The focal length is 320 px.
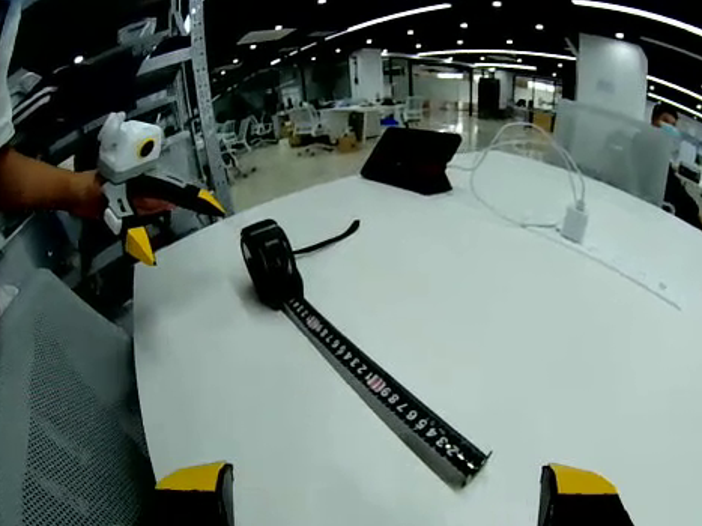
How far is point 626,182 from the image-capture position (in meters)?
0.75

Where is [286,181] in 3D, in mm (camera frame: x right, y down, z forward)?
(-715, -908, 3375)

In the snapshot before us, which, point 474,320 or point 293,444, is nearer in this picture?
point 293,444

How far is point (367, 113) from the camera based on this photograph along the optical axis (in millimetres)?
4340

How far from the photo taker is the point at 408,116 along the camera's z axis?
484.6 centimetres

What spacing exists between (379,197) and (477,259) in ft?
0.89

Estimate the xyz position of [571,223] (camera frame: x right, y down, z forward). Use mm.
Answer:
(340, -76, 409)

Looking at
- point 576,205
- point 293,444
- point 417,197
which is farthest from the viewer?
point 417,197

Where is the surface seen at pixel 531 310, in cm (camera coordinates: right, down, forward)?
(18.5, 4.5, 28.8)

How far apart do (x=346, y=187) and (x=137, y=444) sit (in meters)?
0.60

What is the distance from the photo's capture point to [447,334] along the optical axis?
0.28 metres

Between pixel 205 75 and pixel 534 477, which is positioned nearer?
pixel 534 477

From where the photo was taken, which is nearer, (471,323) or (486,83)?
(471,323)

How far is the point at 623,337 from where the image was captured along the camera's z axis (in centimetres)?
23.2

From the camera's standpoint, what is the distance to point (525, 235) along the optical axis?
1.404 feet

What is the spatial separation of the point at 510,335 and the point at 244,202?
10.096 feet

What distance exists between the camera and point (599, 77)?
3.16 m

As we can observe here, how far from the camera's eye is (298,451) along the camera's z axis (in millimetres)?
194

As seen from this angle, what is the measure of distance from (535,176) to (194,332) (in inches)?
31.59

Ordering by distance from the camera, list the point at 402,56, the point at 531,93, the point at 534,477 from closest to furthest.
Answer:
the point at 534,477 < the point at 531,93 < the point at 402,56

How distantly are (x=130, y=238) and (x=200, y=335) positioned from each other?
0.436ft

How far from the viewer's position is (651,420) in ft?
0.49

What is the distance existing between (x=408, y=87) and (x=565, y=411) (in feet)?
20.25
